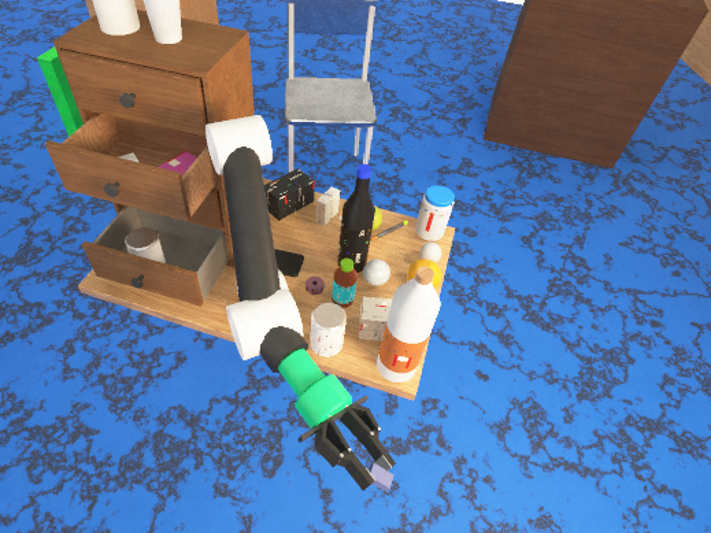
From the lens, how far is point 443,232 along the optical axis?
133.7cm

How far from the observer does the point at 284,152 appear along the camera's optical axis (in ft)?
9.350

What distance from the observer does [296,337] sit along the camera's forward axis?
2.272 ft

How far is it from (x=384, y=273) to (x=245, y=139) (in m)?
0.507

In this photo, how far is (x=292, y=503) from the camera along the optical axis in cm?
155.8

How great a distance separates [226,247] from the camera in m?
1.180

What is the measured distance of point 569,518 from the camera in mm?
1627

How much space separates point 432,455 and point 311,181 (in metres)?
1.060

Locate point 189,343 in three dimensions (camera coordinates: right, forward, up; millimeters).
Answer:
(-677, 1922, -314)

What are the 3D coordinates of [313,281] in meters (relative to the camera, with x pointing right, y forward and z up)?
(-0.105, 1.184, -0.038)

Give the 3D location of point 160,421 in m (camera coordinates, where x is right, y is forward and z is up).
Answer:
(-0.705, 1.693, -0.563)

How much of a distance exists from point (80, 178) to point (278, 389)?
113.3 centimetres

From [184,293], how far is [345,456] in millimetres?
637

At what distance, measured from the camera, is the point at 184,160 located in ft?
3.341

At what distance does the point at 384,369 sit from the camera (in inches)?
40.53

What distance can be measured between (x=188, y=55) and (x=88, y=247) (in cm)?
48.9

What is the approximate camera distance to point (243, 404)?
5.805 ft
